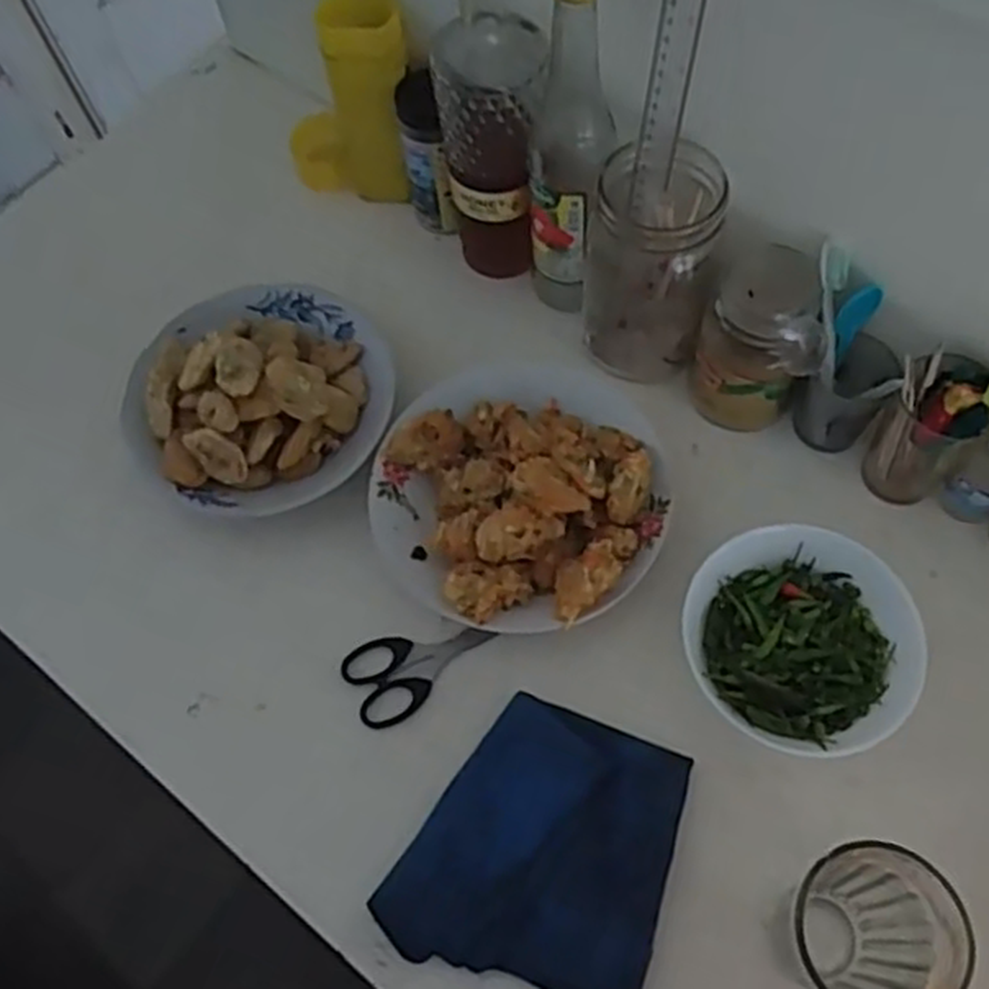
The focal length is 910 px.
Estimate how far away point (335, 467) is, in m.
0.631
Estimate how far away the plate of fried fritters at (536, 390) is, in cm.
62.8
